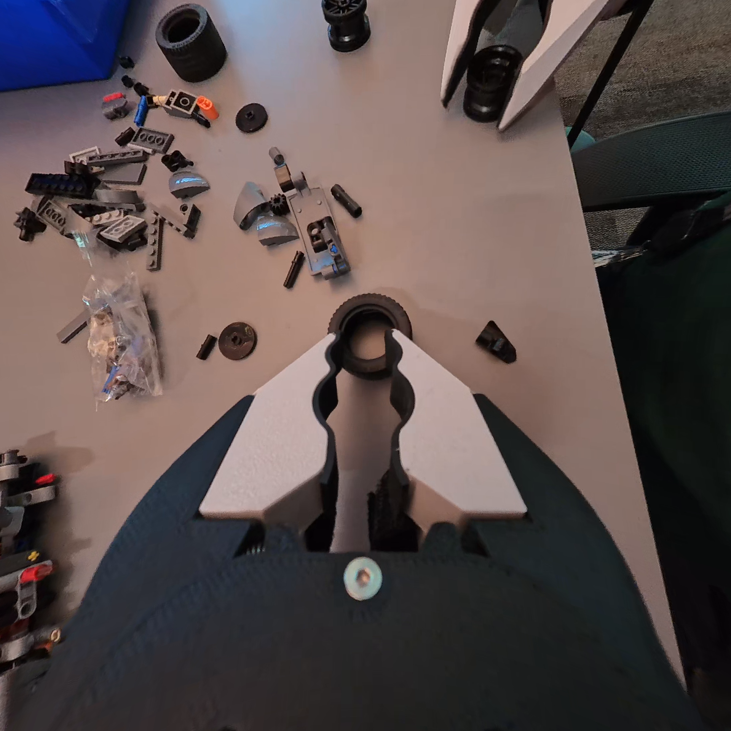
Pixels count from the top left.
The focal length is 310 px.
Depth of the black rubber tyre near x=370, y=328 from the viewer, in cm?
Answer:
around 17.8 cm
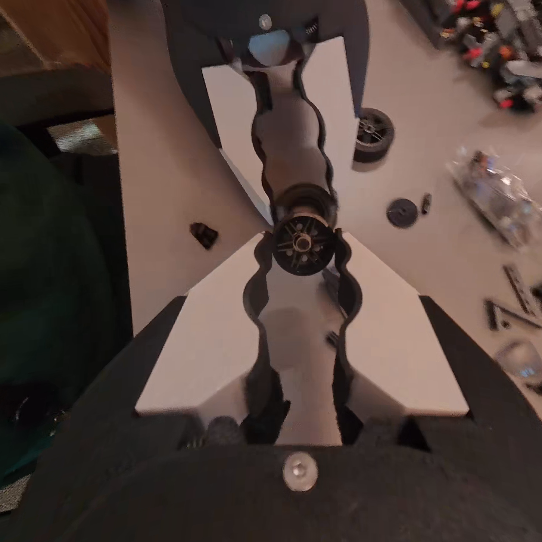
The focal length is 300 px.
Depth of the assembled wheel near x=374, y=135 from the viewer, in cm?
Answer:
around 22.4 cm
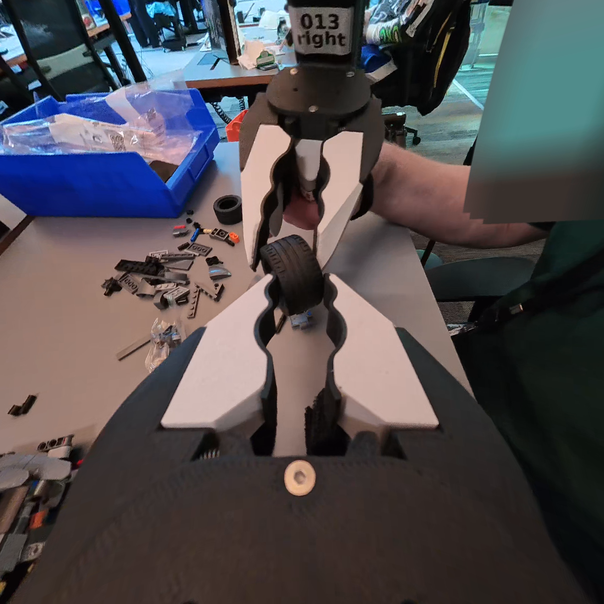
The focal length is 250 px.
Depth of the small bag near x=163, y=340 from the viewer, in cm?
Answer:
around 24.4 cm
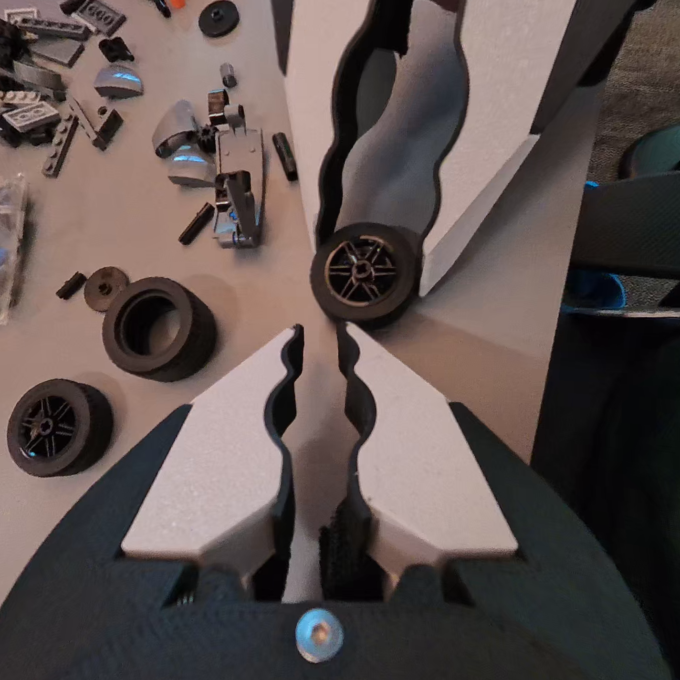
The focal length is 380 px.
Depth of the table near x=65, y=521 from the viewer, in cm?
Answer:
around 6.3 cm
